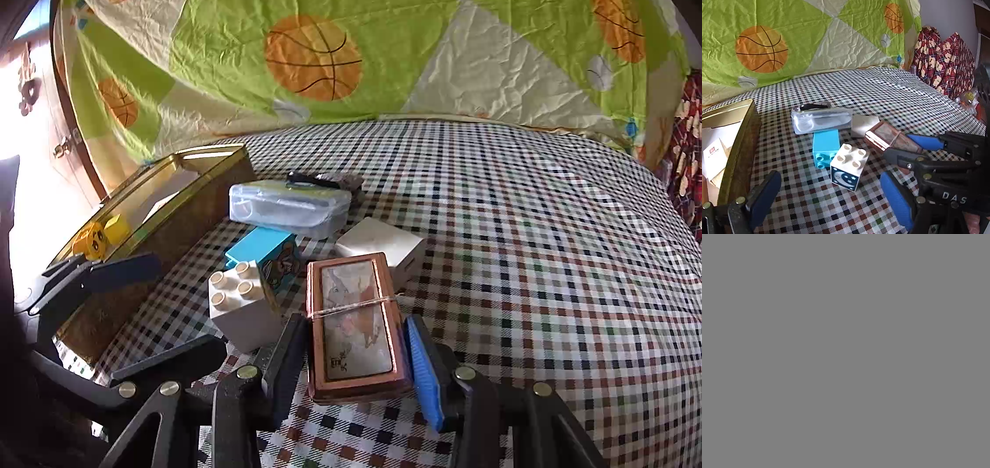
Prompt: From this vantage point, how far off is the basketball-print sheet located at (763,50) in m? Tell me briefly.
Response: Its depth is about 0.298 m.

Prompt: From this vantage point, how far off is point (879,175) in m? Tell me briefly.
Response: Its depth is about 0.152 m.

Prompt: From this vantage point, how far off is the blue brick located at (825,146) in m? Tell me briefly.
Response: Its depth is about 0.148 m.

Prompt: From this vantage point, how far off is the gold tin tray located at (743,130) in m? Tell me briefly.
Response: Its depth is about 0.142 m.

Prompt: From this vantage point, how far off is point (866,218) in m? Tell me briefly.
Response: Its depth is about 0.107 m.

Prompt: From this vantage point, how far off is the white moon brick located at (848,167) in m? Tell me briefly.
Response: Its depth is about 0.118 m.

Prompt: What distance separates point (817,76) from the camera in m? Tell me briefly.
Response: Around 0.439 m.

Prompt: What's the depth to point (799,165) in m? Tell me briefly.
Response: Looks like 0.157 m.

